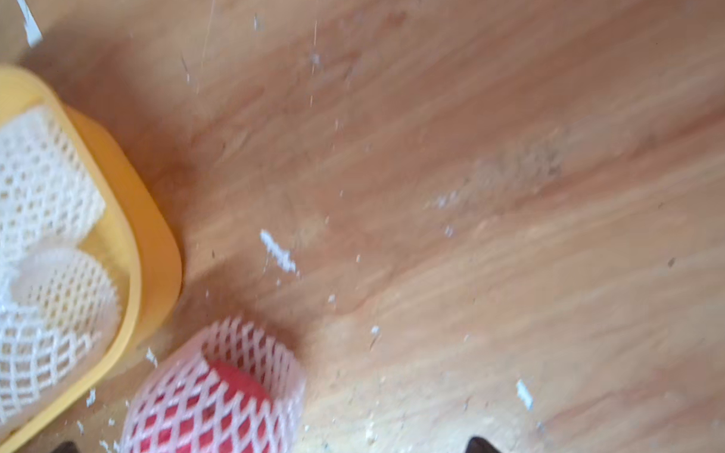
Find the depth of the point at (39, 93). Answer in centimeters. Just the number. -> 17.7
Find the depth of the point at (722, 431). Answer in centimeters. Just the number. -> 21.4
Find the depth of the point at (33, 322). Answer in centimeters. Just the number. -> 16.7
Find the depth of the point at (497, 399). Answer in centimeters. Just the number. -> 21.8
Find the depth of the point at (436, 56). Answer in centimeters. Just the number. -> 22.9
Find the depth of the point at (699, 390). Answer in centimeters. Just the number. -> 21.5
